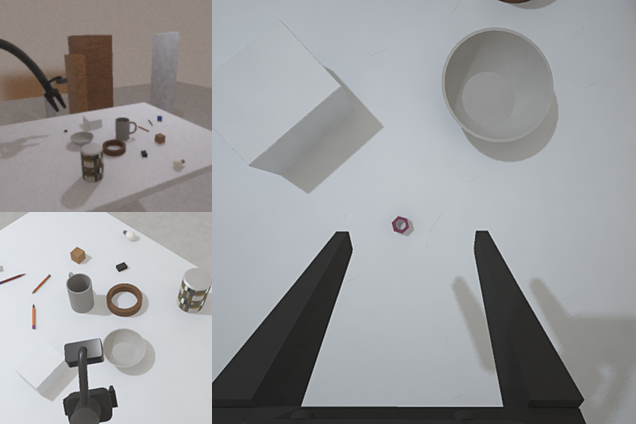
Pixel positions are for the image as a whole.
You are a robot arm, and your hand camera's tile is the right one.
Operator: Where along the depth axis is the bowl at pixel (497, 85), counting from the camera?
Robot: Around 0.262 m.
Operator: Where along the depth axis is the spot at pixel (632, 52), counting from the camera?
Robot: Around 0.275 m.
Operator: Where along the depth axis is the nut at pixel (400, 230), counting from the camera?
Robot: Around 0.250 m.
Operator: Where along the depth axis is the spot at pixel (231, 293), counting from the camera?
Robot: Around 0.248 m.
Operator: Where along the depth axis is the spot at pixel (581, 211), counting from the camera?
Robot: Around 0.271 m.
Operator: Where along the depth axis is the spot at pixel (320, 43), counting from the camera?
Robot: Around 0.255 m.
